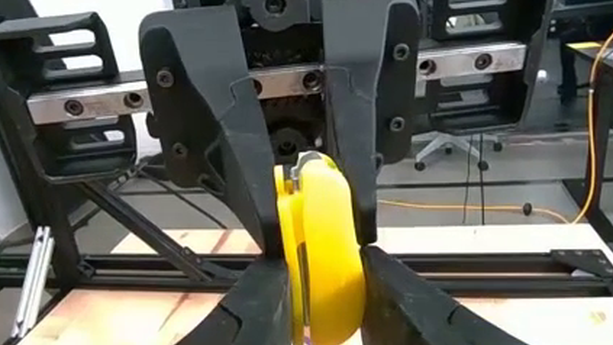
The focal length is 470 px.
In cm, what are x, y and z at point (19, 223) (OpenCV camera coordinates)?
(-207.9, 37.3, 324.9)

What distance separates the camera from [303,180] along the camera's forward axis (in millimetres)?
99

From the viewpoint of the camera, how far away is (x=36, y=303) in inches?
24.70

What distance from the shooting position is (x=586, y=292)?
55.0cm

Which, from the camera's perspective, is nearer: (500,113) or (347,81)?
(347,81)

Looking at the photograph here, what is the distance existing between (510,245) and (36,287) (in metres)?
0.673

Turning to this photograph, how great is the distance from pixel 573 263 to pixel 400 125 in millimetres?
539

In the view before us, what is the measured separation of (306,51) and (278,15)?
0.016 meters

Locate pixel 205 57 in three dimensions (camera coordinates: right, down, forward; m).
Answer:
(-0.029, -0.033, 0.134)

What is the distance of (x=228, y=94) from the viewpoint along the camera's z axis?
12.7 cm

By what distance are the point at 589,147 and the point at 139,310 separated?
2368 mm

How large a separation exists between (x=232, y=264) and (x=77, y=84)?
0.549 metres

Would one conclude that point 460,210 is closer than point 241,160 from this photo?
No

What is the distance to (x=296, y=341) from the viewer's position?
0.099m

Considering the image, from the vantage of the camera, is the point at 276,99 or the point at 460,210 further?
the point at 460,210

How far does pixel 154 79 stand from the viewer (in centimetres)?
14.4

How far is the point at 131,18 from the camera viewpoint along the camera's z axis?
3580 millimetres

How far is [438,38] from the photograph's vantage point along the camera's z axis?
0.175 metres

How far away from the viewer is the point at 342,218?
0.096 metres

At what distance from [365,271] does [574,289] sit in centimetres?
56.6

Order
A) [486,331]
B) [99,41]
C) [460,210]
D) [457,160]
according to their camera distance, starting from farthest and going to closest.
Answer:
1. [457,160]
2. [460,210]
3. [99,41]
4. [486,331]

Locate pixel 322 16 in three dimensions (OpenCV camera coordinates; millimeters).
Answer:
(5, -50, 152)

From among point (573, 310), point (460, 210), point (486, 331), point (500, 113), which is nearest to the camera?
point (486, 331)
